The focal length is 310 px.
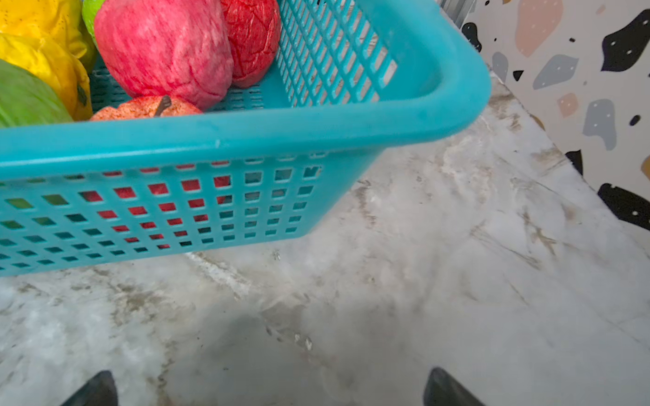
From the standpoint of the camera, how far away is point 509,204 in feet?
0.74

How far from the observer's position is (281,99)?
0.783 feet

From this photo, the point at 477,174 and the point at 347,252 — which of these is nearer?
the point at 347,252

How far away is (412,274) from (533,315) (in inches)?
2.41

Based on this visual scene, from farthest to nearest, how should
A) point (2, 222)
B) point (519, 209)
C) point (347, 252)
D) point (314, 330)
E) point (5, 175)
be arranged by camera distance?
point (519, 209) → point (347, 252) → point (314, 330) → point (2, 222) → point (5, 175)

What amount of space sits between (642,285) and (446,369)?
0.13m

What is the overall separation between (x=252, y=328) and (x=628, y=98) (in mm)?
316

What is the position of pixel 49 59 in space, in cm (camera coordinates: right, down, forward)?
(-14.4, -7.1, 14.3)

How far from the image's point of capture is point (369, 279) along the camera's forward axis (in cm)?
17.3

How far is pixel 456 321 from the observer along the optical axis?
169 mm

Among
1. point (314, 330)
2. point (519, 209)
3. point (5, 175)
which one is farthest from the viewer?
point (519, 209)

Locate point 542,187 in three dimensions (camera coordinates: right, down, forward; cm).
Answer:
(14.4, -1.0, 24.1)

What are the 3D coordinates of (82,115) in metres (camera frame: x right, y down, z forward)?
(-0.152, -0.051, 0.174)

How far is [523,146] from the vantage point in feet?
0.87

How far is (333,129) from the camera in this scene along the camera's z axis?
0.08 m

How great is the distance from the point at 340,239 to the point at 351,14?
0.11 metres

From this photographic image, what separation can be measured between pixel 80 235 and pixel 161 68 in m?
0.08

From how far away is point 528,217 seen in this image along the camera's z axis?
22.1 cm

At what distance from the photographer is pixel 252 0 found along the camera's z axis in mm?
204

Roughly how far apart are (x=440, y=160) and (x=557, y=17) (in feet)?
0.65

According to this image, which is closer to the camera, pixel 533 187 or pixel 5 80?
pixel 5 80

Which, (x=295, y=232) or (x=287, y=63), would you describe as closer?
(x=295, y=232)

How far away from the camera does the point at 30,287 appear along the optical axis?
0.13m
